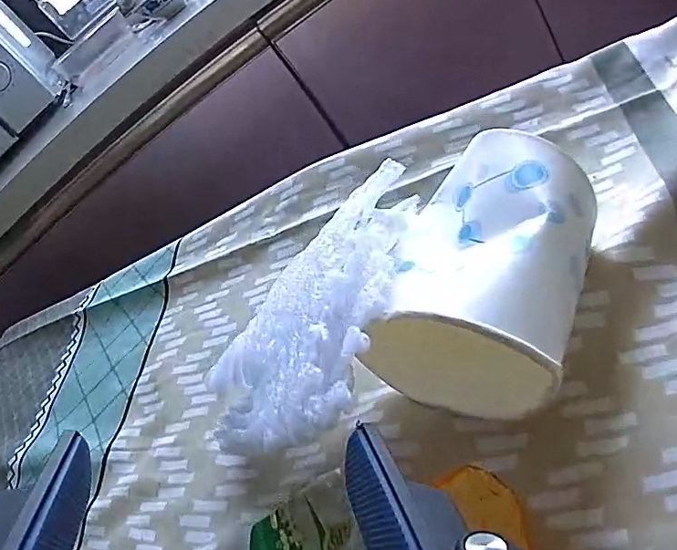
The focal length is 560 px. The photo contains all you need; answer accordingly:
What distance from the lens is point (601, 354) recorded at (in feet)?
0.531

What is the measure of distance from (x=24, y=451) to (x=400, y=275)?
0.892 ft

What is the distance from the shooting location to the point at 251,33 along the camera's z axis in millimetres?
560

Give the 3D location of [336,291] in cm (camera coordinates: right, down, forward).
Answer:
(-0.1, 0.4, 15.0)

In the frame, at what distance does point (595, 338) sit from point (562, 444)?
0.117ft

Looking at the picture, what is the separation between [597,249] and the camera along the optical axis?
0.597ft

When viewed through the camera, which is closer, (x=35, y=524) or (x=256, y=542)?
(x=35, y=524)

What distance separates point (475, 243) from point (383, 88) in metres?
0.527

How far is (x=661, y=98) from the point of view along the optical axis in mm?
210

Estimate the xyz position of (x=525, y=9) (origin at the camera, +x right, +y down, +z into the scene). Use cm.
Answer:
(26.0, -34.1, 64.8)

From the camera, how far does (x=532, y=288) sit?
13.2 centimetres

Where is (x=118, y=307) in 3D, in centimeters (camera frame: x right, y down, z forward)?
(-14.6, 2.2, 35.3)

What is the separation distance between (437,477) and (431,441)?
0.039 ft

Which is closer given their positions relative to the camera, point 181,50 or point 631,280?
point 631,280

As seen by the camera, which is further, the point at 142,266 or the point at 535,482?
the point at 142,266

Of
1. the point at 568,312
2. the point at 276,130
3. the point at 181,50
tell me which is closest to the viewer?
the point at 568,312

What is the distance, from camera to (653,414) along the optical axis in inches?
5.54

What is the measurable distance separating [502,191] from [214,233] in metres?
0.216

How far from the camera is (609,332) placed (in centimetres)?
16.4

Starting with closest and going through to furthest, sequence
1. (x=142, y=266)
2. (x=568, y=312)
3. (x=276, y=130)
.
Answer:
(x=568, y=312)
(x=142, y=266)
(x=276, y=130)

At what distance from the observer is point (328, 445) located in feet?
0.626

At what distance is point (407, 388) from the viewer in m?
0.176

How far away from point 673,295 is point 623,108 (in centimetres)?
10.3
